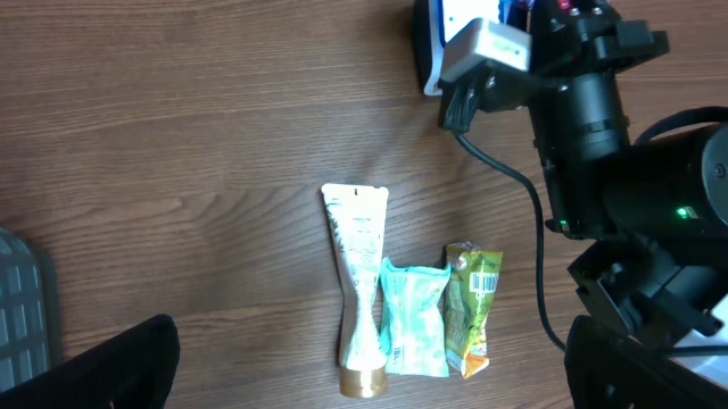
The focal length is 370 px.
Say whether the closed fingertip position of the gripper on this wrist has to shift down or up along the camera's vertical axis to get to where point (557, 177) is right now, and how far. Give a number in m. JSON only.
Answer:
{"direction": "up", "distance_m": 0.054}

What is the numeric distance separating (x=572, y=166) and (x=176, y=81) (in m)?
0.393

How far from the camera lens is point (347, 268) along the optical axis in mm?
371

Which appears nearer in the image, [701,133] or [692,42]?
[701,133]

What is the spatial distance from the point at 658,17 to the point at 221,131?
1.979 feet

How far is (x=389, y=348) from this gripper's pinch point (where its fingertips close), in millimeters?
309

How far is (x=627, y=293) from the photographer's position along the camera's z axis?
239 mm

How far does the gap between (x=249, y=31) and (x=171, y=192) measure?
201 mm

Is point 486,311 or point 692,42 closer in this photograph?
point 486,311

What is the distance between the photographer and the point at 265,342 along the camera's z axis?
390 millimetres

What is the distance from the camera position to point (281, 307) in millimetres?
396

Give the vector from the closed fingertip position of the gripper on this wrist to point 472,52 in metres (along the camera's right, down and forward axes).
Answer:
(0.063, -0.122, 0.118)

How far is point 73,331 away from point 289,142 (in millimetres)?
287

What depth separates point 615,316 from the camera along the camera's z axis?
24.6 centimetres

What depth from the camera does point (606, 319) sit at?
0.839 feet

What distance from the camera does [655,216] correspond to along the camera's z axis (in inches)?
7.97

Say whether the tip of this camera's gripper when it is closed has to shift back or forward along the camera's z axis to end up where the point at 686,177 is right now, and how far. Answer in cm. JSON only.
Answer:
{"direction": "forward", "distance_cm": 8.5}

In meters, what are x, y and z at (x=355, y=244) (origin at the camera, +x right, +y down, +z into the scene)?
(-0.011, 0.039, 0.373)

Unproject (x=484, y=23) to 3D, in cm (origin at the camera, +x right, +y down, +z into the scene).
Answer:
(6.9, -10.7, 21.4)

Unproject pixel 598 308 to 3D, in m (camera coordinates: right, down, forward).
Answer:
(0.164, 0.072, 0.258)

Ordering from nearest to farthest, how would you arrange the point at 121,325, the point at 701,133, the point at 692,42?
the point at 701,133, the point at 121,325, the point at 692,42

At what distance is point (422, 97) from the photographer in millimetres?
443

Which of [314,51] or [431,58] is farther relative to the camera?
[314,51]

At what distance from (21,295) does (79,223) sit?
3.52 inches

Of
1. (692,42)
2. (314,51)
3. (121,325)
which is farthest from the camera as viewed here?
(692,42)

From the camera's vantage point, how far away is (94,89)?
1.266 ft

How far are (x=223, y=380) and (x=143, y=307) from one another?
111 millimetres
